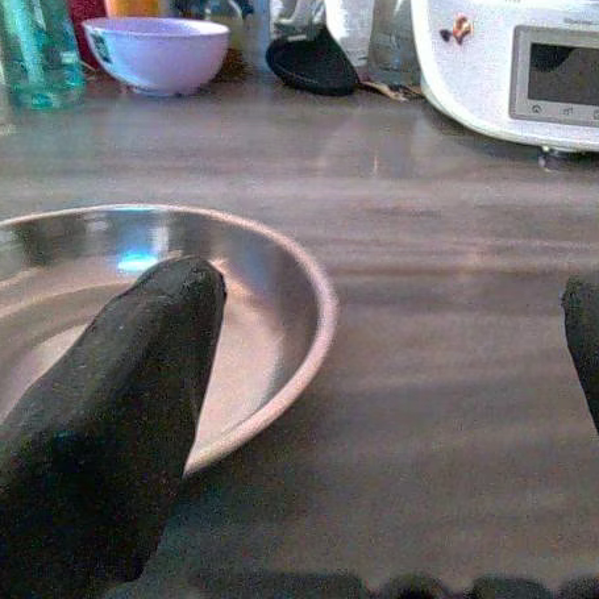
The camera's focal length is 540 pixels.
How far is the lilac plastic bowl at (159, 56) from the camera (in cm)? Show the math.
Real span ≈ 11.8 cm
Edges: (96, 56), (224, 56)
Span in pixels = 224 - 96 = 128 px
Distance from the camera = focal length · real span / span in pixels = 540 · 11.8 / 128 = 49.8 cm
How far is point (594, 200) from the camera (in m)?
0.367
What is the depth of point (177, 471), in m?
0.076
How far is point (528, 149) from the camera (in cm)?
46.2
